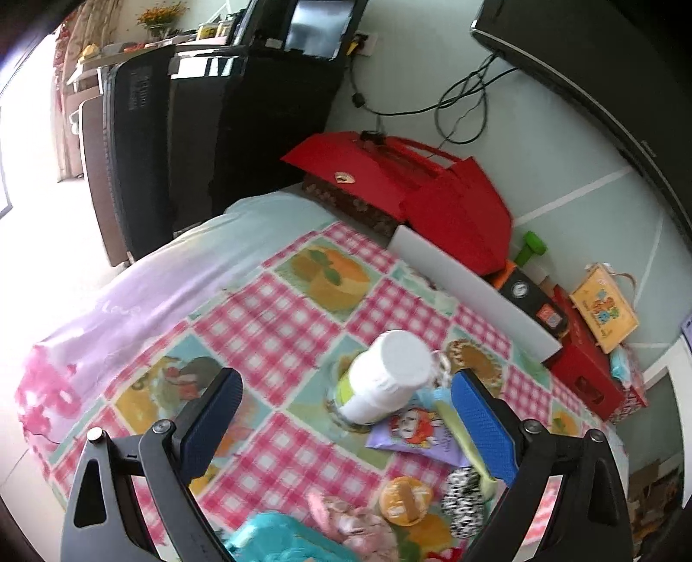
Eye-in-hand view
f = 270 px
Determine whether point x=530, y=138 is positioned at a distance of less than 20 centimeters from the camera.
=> no
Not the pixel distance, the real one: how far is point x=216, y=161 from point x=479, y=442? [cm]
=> 65.5
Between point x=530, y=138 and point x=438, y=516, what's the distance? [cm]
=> 77.1
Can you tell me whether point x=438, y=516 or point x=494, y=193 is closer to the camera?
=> point x=438, y=516
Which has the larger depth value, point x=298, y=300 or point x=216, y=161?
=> point x=216, y=161
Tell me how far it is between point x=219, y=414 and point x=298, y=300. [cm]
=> 23.9
